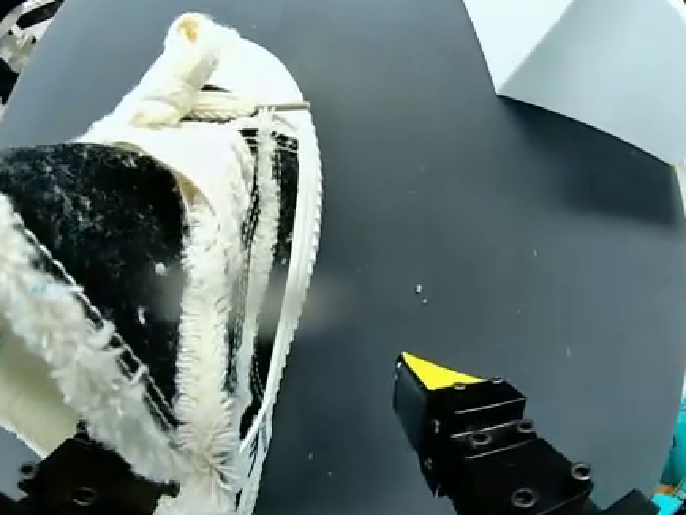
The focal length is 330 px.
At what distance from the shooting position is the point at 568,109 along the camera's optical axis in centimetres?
19.5

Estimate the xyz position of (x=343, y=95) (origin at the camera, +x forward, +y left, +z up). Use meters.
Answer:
(0.176, -0.002, 0.093)

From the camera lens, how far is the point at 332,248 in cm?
16.2

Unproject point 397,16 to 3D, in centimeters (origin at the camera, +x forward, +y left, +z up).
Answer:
(19.4, -4.5, 17.3)

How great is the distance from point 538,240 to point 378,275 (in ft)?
0.350

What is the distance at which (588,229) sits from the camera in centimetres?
19.0

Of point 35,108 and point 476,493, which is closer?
point 476,493

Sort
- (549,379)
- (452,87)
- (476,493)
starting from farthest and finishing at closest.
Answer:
(452,87)
(549,379)
(476,493)

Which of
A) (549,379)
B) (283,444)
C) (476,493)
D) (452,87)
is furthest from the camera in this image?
(452,87)

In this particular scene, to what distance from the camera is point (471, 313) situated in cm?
16.7

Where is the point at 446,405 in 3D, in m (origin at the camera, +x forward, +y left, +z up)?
(0.080, -0.028, -0.039)

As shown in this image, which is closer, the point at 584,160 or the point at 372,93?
the point at 372,93

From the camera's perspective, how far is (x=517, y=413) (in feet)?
0.251

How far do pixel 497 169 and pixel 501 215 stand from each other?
0.029 m

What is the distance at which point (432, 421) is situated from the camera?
82 millimetres

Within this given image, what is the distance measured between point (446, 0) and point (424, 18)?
0.139 ft

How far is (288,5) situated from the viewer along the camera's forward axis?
183mm

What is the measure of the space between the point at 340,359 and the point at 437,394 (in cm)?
7.4

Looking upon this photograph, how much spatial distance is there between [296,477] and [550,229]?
20.5 cm

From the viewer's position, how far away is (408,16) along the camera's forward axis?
0.642ft

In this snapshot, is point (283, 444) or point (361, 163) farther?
point (361, 163)

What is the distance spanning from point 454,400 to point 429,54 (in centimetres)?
20.9

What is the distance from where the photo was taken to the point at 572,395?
170 mm
